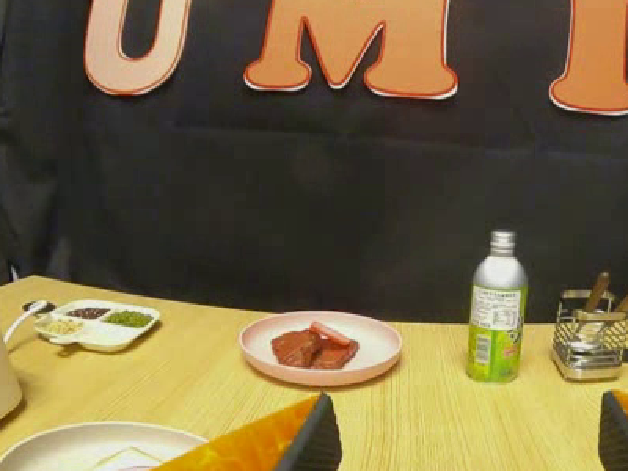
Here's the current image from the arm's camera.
<question>Compute the norm of the vector from the divided dish at (96, 324) to the bottle at (496, 310). (Unit: centimetres) Number only.</question>
<answer>53.8</answer>
<question>From the surface at (208, 291), how far is the surface at (448, 387)? (Unit: centimetres) Number only.</question>
<answer>58.0</answer>
<question>Could you check if the bottle at (496, 310) is closer to the camera than 110 cm? Answer yes or no.</question>
<answer>Yes.</answer>
<question>What's the camera's distance to the wooden table at (429, 423)? (Unit: centimetres) Number only.</question>
<answer>48.0</answer>
<question>what is distance of the divided dish at (96, 324) to the camera
(Unit: centimetres) Number only.</question>
<answer>68.2</answer>
<question>Does the surface at (208, 291) or the surface at (416, 143) sit farther from the camera?</question>
<answer>surface at (208, 291)</answer>
